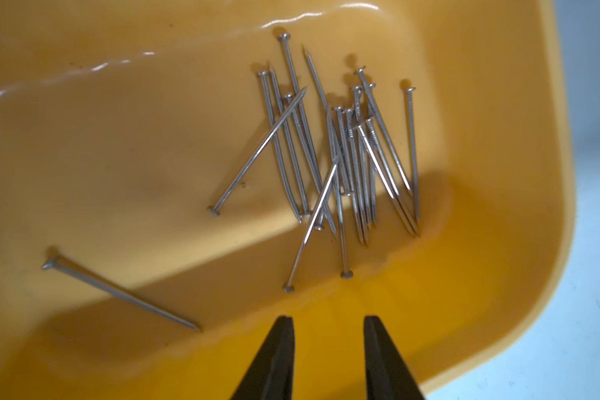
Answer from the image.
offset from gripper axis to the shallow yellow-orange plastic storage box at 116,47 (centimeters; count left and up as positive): 9, 9
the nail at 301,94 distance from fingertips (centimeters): 10
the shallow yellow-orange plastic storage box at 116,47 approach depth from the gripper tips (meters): 0.06
